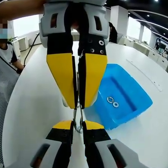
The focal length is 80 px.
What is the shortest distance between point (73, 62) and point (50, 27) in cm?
4.3

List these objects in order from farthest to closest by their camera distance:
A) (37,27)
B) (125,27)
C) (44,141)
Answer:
1. (125,27)
2. (37,27)
3. (44,141)

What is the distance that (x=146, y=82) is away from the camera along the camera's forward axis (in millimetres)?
277

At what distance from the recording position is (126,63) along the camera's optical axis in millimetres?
390

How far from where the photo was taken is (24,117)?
13.0 cm

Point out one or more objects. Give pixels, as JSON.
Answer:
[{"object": "tweezers", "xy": [81, 115]}]

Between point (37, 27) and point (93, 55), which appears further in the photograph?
point (37, 27)

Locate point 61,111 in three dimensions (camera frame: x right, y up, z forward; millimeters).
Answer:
(-47, -60, 159)

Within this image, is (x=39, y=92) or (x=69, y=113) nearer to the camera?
(x=69, y=113)

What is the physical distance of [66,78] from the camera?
0.060 meters

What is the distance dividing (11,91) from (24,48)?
4061 mm

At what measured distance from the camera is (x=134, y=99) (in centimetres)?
17.8

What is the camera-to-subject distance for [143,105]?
0.147 metres

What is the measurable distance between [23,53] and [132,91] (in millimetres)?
3922

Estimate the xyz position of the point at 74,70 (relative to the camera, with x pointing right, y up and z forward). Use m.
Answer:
(-0.008, 0.011, 0.063)

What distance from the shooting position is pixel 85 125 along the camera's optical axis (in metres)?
0.087

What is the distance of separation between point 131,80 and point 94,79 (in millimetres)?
172

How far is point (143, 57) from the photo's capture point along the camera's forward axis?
614 millimetres
